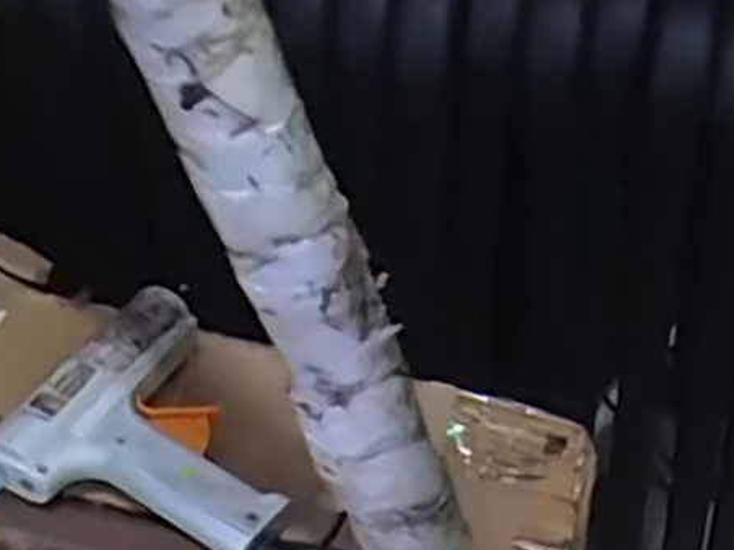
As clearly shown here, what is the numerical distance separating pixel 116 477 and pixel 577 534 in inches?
10.75

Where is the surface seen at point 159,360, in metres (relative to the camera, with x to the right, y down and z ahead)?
(-0.131, 0.055, 0.741)

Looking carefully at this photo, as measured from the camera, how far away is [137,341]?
2.431 ft

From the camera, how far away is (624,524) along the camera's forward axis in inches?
73.46

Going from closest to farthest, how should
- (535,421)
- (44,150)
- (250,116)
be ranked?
(250,116)
(535,421)
(44,150)

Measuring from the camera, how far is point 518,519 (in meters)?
0.701

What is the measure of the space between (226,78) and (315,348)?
0.133m

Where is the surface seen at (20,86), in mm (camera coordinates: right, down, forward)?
(-311, -168, 1060)

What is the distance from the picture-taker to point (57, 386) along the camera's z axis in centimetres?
69.5

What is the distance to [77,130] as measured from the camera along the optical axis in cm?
107.1

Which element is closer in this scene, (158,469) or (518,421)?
(158,469)

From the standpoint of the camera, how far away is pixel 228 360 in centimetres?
83.3

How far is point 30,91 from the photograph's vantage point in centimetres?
106.1

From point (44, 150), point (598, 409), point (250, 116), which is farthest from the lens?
point (598, 409)

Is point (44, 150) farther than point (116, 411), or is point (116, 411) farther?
point (44, 150)

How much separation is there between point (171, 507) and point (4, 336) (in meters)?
0.225

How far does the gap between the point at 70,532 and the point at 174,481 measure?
0.068 m

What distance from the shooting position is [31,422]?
2.213ft

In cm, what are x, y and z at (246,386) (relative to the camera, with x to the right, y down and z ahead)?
(-8.7, 8.0, 83.7)

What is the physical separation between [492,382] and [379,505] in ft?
4.700

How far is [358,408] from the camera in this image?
1.763ft

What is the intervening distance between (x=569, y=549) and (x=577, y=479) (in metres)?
0.058

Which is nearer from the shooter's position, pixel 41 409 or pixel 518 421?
pixel 41 409
